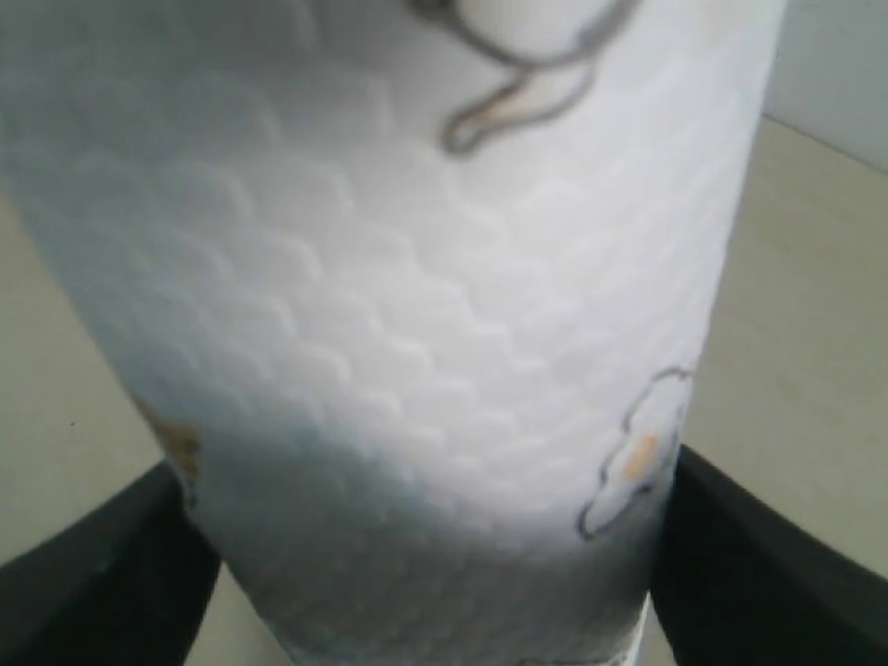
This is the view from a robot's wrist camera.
- State the distance between the gripper fingertips and the white paper towel roll. Answer in cm. Number only.
= 8
